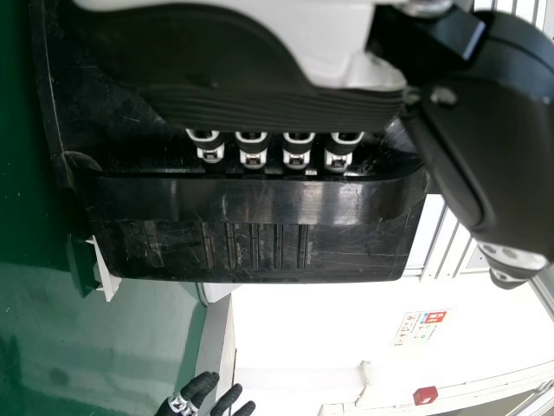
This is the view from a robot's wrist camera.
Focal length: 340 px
What is the distance between the camera and the surface at 67,295 in cm? Leave out the unit.
22.8

What's the 3D distance the surface at 512,344 to the surface at 267,280 in cm? Leave out the unit.
140.6

What is the Euclidean distance between the surface at 67,295 and the surface at 24,240 in cm? Leave out the unit.
7.2

Please tell me whether the surface at 24,240 or the surface at 132,333 is farther from the camera.
surface at 132,333

What depth does the camera see the surface at 310,289 at in cm? Leave out the unit.
95.6

Depth check: which is nearer the camera, the surface at 512,344 or the surface at 267,280?
surface at 267,280

The surface at 403,362 is how far from the camera in cm? Leave out the unit.
118.9

